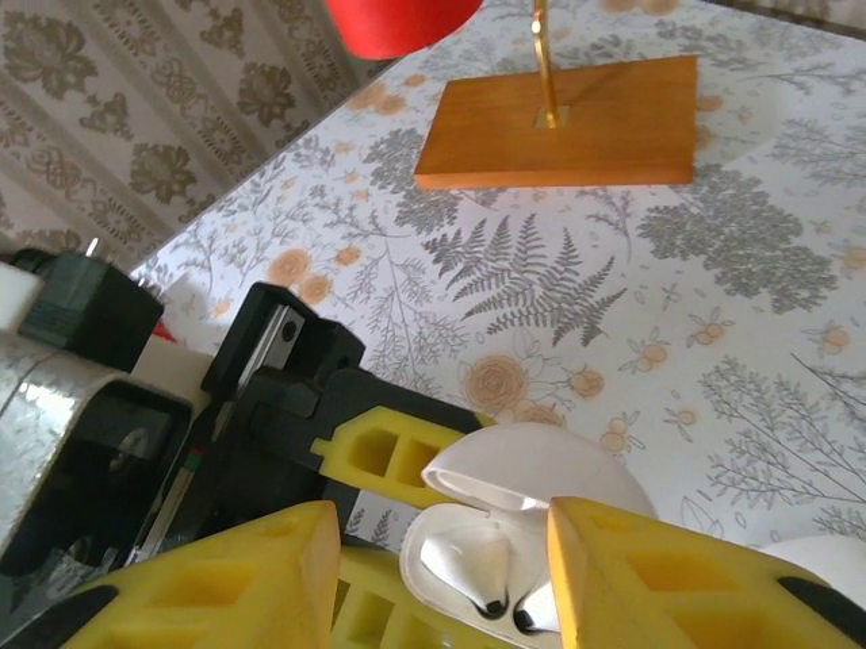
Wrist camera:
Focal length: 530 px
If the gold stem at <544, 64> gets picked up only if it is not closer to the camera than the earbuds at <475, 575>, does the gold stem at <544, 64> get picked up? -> Yes.
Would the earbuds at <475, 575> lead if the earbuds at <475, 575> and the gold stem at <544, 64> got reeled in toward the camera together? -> Yes.
